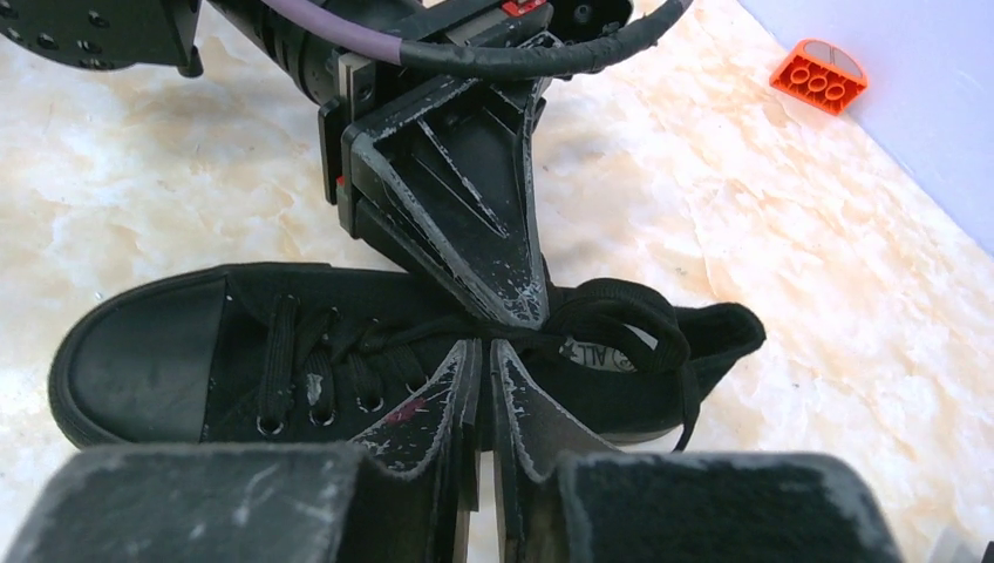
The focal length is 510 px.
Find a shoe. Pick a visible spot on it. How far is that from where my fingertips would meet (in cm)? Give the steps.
Where the fingertips would meet: at (483, 355), depth: about 14.9 cm
Shoe: at (243, 352), depth: about 17.1 cm
Forward = object depth - fingertip depth = 17.1 - 14.9 = 2.2 cm
Right of the fingertips: about -8.2 cm
Down from the fingertips: about 0.2 cm
Straight-line distance = sqrt(forward^2 + right^2 + down^2) = sqrt(2.2^2 + (-8.2)^2 + 0.2^2) = 8.5 cm
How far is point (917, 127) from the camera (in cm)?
39.1
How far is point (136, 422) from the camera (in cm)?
15.5
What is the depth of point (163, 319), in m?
0.170
